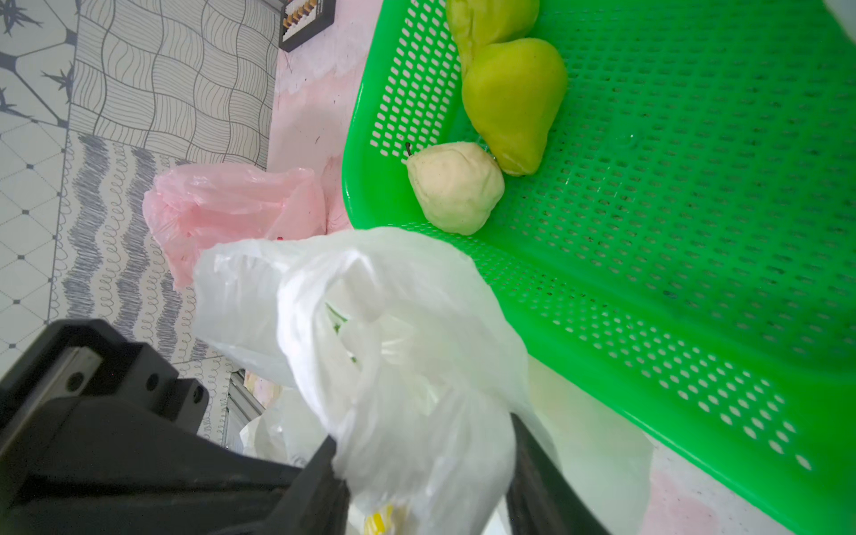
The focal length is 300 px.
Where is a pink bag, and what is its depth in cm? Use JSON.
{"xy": [221, 203], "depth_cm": 34.6}
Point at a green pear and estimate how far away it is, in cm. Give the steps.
Position in the image: (515, 80)
Edges: (462, 84), (555, 117)
Size in pixels = √((555 − 462)² + (117 − 84)²) = 99 px
Actual size ≈ 7.1 cm
Depth = focal length × actual size / size in pixels = 300 × 7.1 / 99 = 21.5 cm
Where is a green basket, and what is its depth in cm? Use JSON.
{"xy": [664, 259], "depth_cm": 19.7}
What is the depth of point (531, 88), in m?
0.20
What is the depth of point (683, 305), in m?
0.19
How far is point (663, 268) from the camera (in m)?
0.20
